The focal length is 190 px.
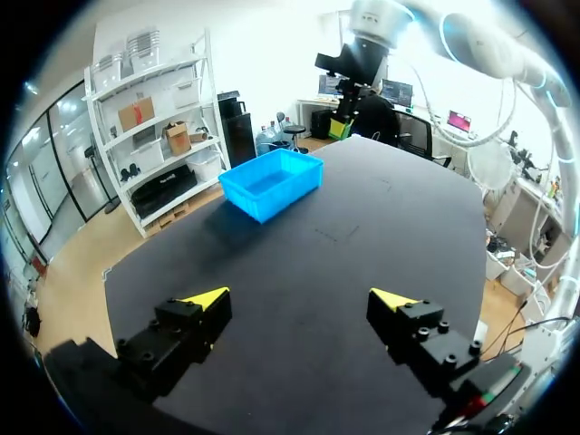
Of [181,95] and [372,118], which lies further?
[372,118]

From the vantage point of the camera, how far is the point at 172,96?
3.365 feet

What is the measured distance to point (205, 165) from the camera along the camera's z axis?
1.609 meters

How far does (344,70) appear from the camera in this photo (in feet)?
0.707

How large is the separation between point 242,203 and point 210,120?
1815 mm

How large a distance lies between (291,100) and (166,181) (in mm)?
2058

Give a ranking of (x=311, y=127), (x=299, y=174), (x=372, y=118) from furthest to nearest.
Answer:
1. (x=311, y=127)
2. (x=372, y=118)
3. (x=299, y=174)

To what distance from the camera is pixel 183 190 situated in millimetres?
1582

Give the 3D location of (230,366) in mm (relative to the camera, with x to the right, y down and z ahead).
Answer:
(-91, 194, 189)

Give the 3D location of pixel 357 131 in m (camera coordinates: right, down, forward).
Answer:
(0.600, -0.917, 1.733)

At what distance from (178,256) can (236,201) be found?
188mm

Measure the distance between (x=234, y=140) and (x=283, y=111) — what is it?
1.034 meters

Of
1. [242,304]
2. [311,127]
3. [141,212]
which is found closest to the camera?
[242,304]

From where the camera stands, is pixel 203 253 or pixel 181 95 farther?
pixel 181 95

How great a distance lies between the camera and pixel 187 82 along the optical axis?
3.305ft

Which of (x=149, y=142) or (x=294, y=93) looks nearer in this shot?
(x=149, y=142)

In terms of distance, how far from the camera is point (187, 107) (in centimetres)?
119.1

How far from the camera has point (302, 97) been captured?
2.527 meters

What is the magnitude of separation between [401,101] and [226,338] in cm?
302.1

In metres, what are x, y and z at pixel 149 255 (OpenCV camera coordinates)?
(-0.349, 0.078, 0.339)

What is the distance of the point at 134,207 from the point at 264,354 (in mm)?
1823

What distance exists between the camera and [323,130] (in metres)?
2.782

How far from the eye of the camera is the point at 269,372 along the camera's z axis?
0.187 metres
